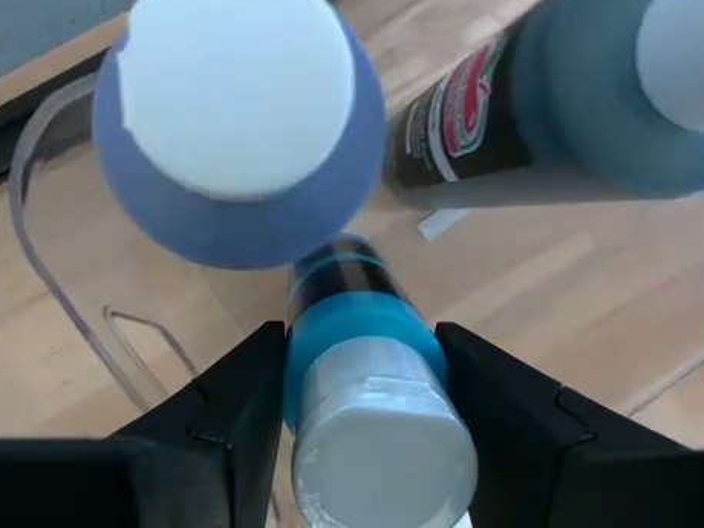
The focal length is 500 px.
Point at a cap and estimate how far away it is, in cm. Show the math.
Location: (384, 446)
Edges: (297, 432), (467, 432)
Span in the image = 467 − 297 = 170 px
Actual span ≈ 2.3 cm
Distance = focal length × actual span ÷ span in the image = 500 × 2.3 ÷ 170 = 6.8 cm
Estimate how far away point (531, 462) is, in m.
0.065
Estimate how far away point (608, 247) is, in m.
0.241
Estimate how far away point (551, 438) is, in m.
0.060
